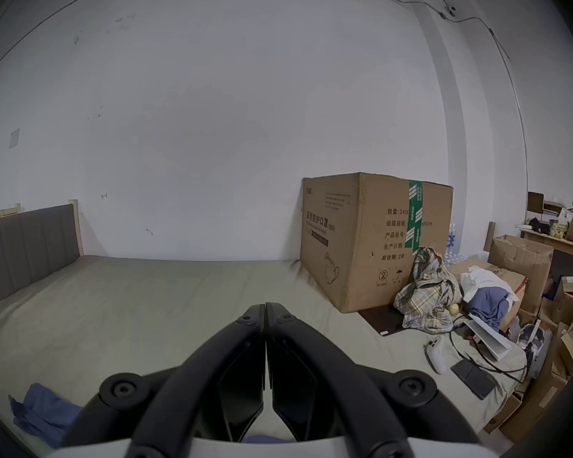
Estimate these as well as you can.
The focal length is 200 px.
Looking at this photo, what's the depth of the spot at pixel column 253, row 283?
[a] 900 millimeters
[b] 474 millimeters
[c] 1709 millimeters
a
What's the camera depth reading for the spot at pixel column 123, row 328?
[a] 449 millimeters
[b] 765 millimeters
a
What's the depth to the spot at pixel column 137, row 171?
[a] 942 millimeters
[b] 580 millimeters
a
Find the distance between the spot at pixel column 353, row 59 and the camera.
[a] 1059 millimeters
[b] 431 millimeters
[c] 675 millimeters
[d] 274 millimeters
a
